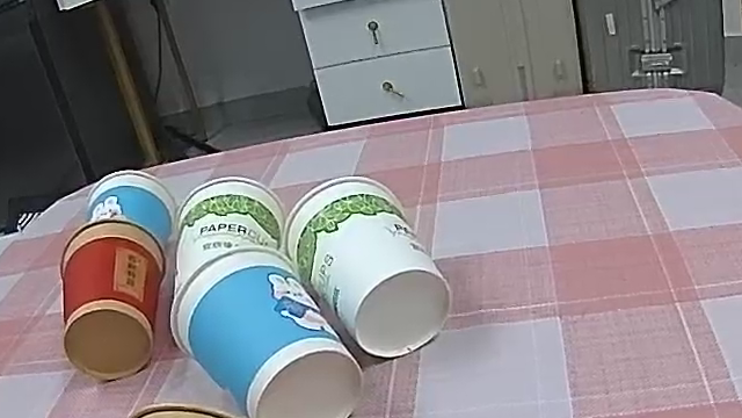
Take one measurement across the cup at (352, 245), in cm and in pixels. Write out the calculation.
True size ≈ 10.3 cm
Edges: (319, 187), (413, 350)
Apparent size = √((413 − 319)² + (350 − 187)²) = 188 px
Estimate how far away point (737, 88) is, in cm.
176.9
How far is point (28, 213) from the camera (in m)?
2.00
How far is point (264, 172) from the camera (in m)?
0.63
